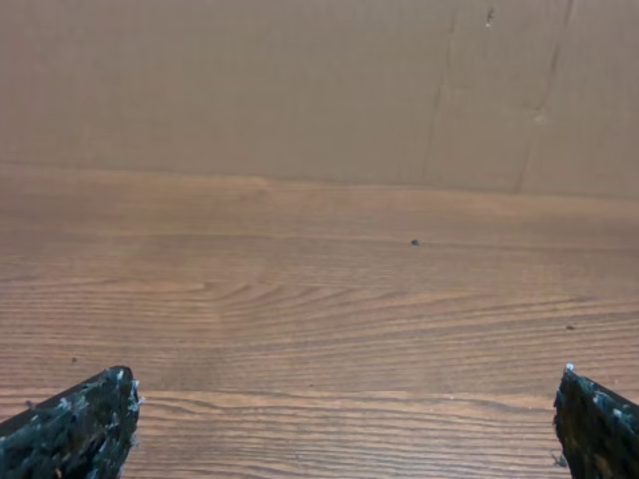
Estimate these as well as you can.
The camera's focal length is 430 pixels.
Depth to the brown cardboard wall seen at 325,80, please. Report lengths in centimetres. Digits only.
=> 56.1
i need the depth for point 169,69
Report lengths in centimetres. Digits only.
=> 55.9
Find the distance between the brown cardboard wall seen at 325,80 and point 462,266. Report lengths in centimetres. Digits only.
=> 29.8
